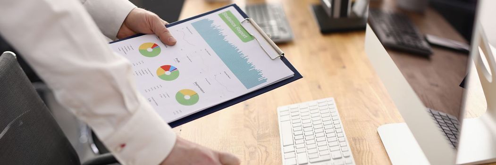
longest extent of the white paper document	0.31 metres
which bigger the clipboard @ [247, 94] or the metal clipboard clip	the clipboard
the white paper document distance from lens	1.39 metres
